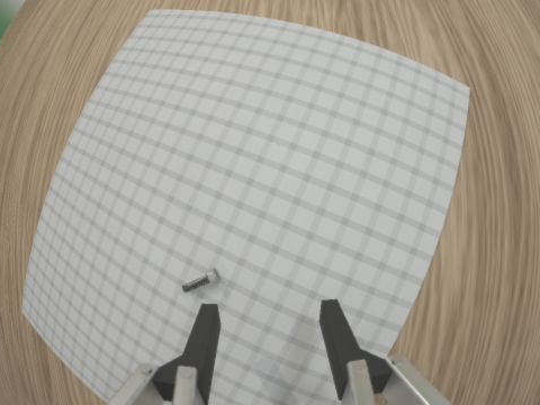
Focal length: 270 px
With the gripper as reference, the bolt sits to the left.
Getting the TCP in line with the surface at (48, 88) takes 25.4 centimeters left and 14.5 centimeters up.
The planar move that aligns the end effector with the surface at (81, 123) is 16.5 centimeters left and 9.3 centimeters up.
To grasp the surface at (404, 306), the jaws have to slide right.
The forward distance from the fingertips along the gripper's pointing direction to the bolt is 2.6 centimeters.
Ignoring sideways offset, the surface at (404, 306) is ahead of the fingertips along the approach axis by 0.8 centimeters.
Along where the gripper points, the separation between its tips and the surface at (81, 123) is 11.1 centimeters.
